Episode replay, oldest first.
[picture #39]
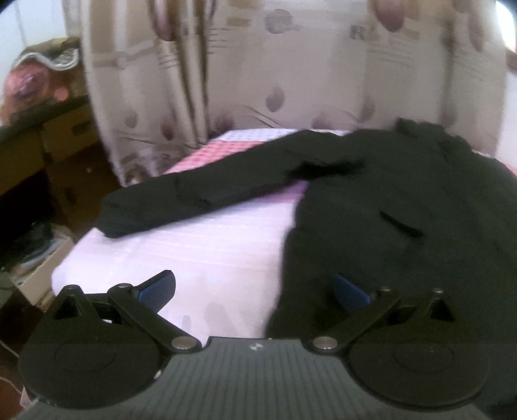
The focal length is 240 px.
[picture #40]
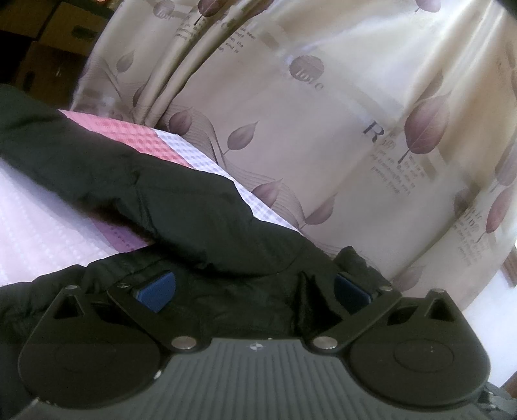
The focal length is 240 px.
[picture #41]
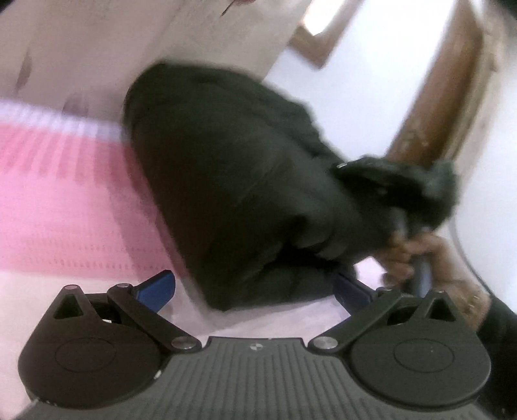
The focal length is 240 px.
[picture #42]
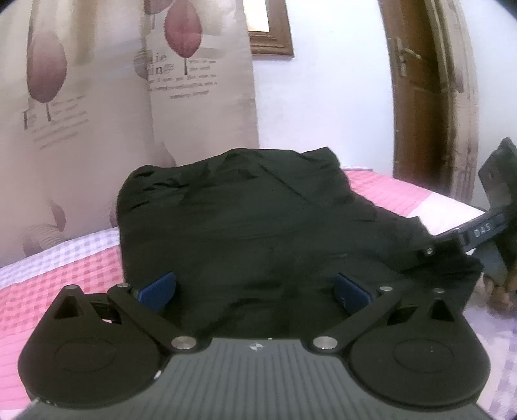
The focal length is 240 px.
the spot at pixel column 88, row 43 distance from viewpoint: 0.270 m
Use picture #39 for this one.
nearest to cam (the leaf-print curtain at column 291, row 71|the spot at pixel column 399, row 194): the spot at pixel column 399, row 194
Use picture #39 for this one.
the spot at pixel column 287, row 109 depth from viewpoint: 0.631 m
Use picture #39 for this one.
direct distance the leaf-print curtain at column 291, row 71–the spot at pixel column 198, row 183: 0.450 m
